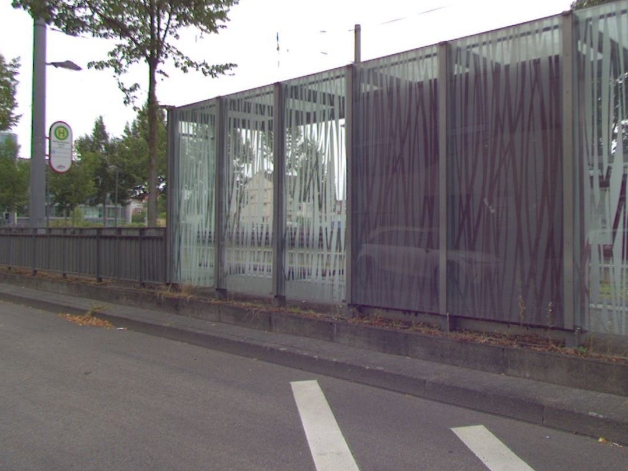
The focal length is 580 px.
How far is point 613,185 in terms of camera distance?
14.4 ft

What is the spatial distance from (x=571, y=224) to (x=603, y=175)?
1.47 feet

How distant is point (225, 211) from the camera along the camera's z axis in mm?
7963

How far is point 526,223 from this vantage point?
16.3ft

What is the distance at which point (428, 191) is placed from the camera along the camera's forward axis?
18.6 ft

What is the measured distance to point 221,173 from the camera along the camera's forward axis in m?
7.88

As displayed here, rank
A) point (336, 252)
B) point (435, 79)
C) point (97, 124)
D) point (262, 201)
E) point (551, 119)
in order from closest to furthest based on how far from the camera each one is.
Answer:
point (551, 119)
point (435, 79)
point (336, 252)
point (262, 201)
point (97, 124)

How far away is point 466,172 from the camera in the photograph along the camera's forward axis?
5.34 m

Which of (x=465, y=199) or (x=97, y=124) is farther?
(x=97, y=124)

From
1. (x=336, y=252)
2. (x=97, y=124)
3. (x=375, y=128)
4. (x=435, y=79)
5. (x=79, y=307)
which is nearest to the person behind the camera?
(x=435, y=79)

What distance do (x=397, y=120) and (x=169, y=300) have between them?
432 centimetres

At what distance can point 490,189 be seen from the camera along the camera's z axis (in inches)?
204

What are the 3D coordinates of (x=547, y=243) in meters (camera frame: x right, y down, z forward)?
(2.00, 0.07, 4.84)

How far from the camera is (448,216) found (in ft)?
17.6

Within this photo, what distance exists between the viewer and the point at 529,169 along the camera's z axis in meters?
4.95

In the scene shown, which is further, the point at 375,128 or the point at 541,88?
the point at 375,128

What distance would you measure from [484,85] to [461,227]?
1.30m

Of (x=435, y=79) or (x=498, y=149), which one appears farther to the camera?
(x=435, y=79)

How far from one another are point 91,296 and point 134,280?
1128 millimetres

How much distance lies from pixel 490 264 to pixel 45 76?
12.1 metres

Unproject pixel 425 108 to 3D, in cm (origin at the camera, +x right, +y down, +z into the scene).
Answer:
(112, -123, 569)

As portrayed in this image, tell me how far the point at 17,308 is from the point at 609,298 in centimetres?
982

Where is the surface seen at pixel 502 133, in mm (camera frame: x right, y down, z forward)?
(1722, -904, 5149)
